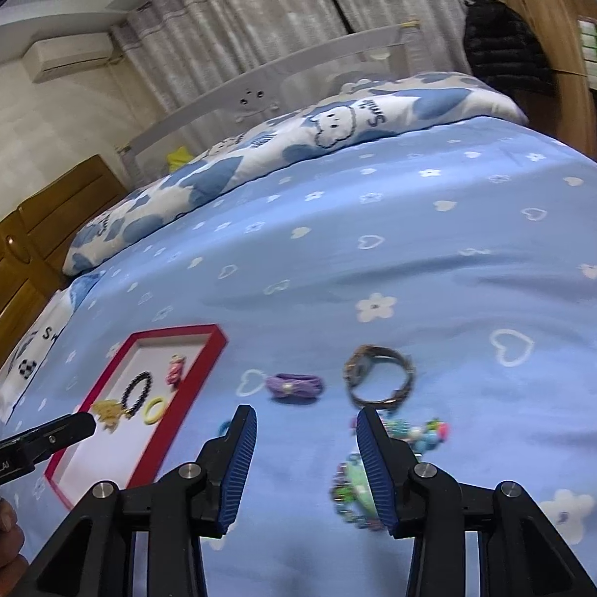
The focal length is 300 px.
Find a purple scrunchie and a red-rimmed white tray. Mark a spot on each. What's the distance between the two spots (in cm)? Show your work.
Purple scrunchie: at (284, 385), depth ≈ 25.8 cm
Red-rimmed white tray: at (129, 454), depth ≈ 29.5 cm
Difference in the image plane ≈ 21.3 cm
Depth difference = 29.5 − 25.8 = 3.7 cm
Straight-line distance = √(difference in the image plane² + depth difference²) = √(21.3² + 3.7²) = 21.6 cm
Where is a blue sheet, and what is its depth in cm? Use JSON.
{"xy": [532, 285], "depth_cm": 22.9}
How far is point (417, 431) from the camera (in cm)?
18.6
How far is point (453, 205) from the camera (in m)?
0.385
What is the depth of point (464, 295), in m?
0.265
